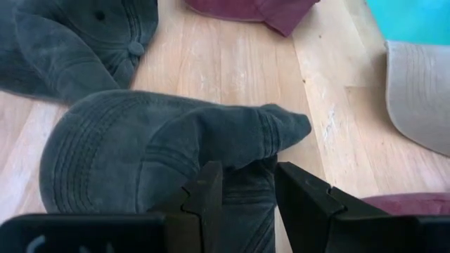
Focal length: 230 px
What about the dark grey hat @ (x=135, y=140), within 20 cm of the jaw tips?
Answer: Yes
